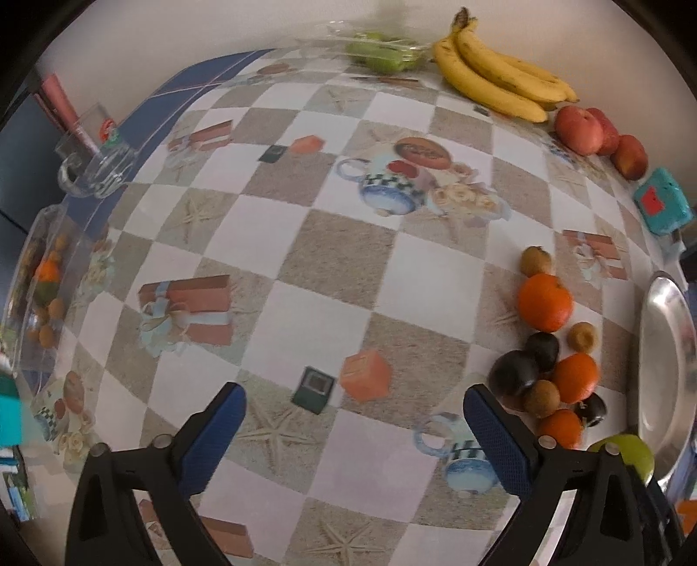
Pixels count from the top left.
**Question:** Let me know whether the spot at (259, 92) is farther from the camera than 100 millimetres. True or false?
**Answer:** True

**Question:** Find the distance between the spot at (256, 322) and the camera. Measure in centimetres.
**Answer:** 16.4 centimetres

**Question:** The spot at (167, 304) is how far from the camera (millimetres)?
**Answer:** 168 millimetres

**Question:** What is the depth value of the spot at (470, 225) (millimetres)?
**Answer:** 183 millimetres

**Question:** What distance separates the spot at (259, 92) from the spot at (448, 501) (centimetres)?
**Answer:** 44.2 centimetres

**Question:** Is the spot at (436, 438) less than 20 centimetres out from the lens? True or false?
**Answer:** True

